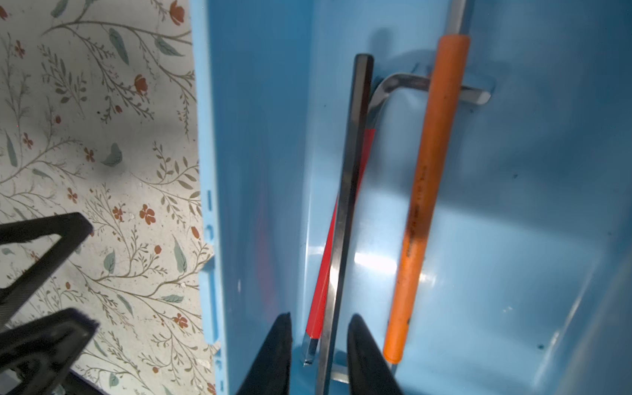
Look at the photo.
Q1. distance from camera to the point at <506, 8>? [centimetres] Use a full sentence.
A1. Looking through the camera, the point at <506, 8> is about 9.2 centimetres away.

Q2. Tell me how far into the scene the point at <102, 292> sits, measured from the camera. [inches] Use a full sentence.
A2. In camera coordinates, the point at <102, 292> has a depth of 10.5 inches.

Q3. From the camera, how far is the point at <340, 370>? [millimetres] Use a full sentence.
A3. The point at <340, 370> has a depth from the camera of 176 millimetres.

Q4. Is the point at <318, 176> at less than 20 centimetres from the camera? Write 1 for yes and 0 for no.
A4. 1

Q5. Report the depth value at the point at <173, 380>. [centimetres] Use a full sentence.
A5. The distance from the camera to the point at <173, 380> is 26.9 centimetres.

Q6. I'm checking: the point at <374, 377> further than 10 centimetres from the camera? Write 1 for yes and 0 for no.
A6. 0

